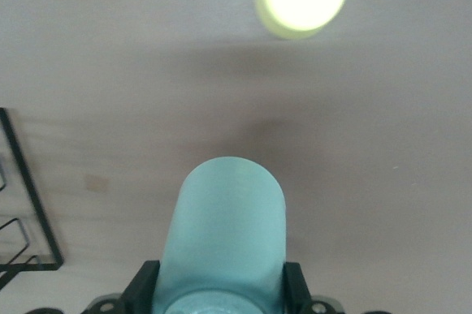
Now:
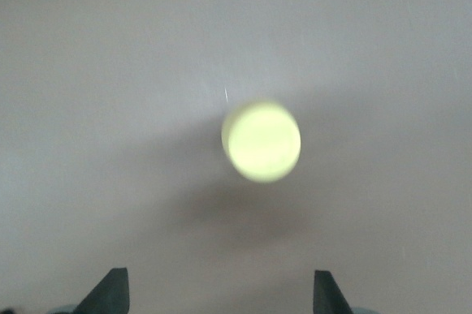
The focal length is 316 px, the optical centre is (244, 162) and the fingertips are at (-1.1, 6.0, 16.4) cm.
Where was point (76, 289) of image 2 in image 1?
[71, 107]
